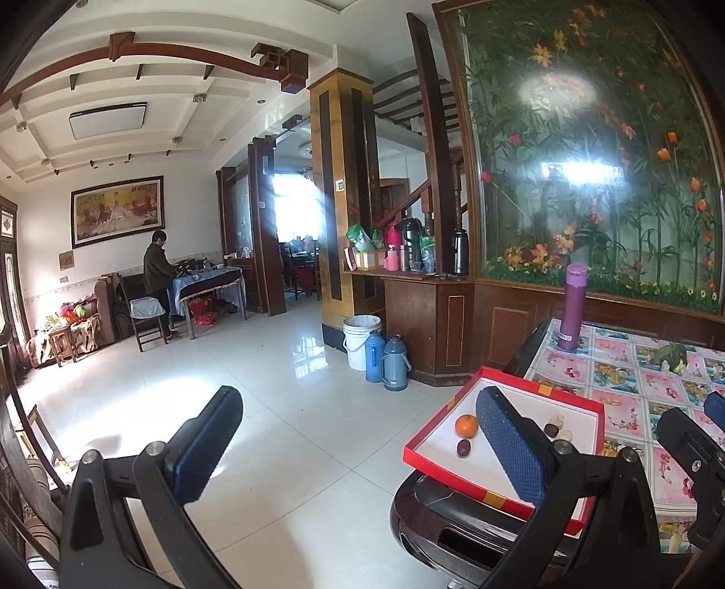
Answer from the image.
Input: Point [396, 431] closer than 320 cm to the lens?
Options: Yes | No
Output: Yes
